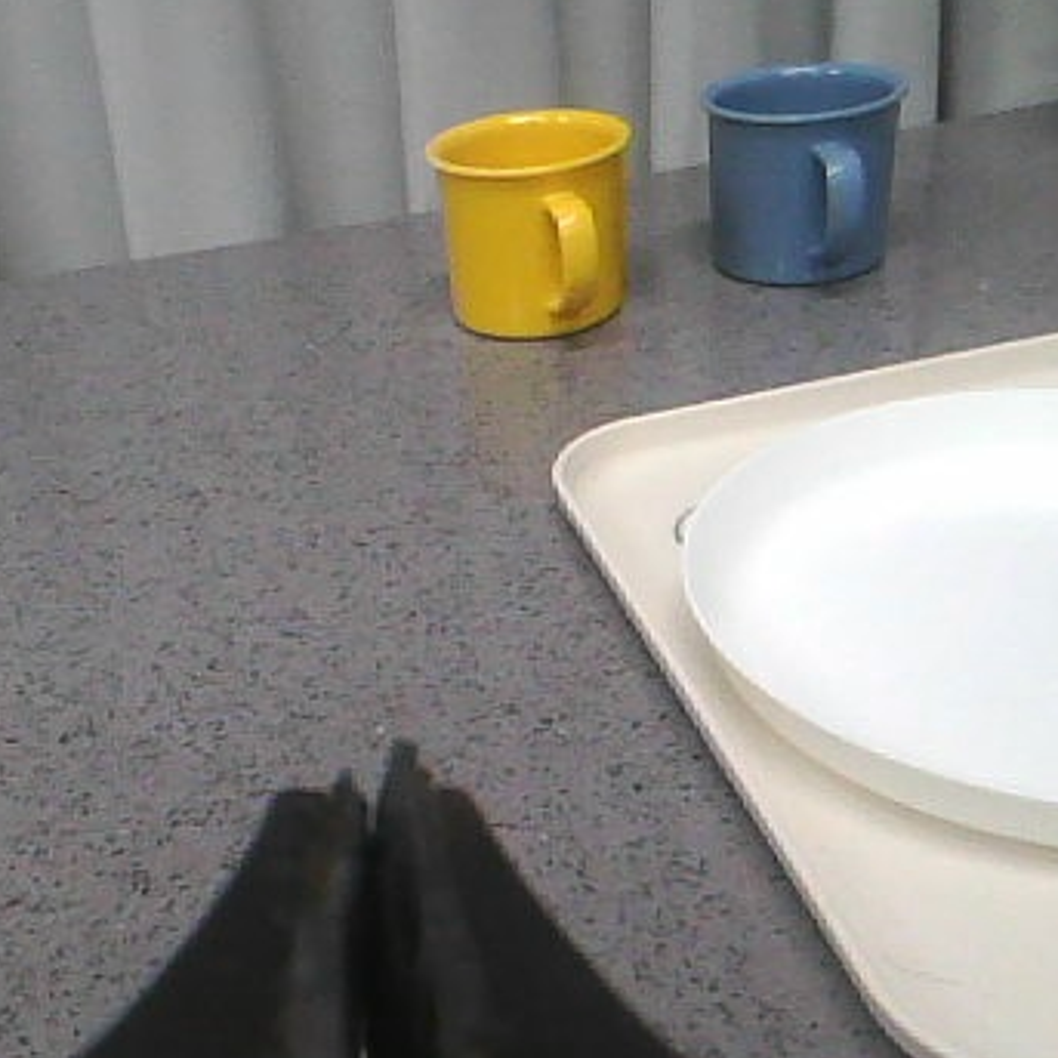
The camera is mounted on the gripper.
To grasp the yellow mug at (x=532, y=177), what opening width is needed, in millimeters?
The yellow mug at (x=532, y=177) measures 66 millimeters across.
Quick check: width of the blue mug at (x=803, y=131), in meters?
Edge to edge, the blue mug at (x=803, y=131) spans 0.066 meters.
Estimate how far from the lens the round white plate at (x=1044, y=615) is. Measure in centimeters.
The depth of the round white plate at (x=1044, y=615) is 38.1 centimeters.
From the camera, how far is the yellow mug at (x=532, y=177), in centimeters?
The range from the camera to the yellow mug at (x=532, y=177) is 54.4 centimeters.
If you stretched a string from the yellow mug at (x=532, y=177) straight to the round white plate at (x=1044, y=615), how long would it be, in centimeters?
The 3D distance between the yellow mug at (x=532, y=177) and the round white plate at (x=1044, y=615) comes to 24.9 centimeters.
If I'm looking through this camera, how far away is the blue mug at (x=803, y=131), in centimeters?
From the viewpoint of this photo, the blue mug at (x=803, y=131) is 55.9 centimeters away.
